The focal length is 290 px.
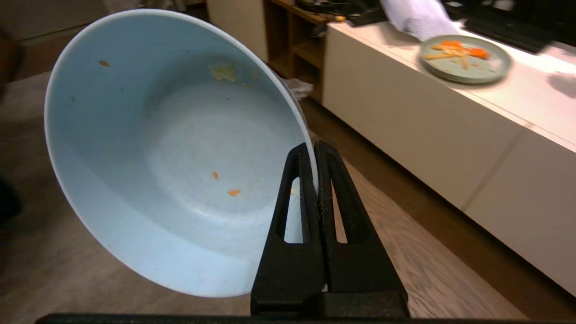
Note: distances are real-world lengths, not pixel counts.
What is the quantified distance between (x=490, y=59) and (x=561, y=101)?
0.170 metres

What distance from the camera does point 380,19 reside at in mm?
831

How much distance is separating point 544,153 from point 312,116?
794 mm

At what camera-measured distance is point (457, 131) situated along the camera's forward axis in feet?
2.175

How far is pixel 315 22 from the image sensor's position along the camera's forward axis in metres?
0.898

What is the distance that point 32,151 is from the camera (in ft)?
3.792

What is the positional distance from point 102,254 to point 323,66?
2.945ft

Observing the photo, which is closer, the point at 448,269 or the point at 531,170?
the point at 531,170

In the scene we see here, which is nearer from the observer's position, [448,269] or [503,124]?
[503,124]

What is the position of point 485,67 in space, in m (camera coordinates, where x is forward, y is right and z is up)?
(0.655, 0.452, 0.222)

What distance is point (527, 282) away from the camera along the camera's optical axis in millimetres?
740

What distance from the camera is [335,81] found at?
0.973 metres

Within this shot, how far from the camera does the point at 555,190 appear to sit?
1.778 feet

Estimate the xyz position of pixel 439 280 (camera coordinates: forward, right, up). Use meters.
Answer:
(0.757, 0.398, -0.301)

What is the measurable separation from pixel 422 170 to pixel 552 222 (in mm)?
303

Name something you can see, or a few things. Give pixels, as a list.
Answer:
- dish (180, 148)

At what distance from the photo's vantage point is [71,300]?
0.761 meters
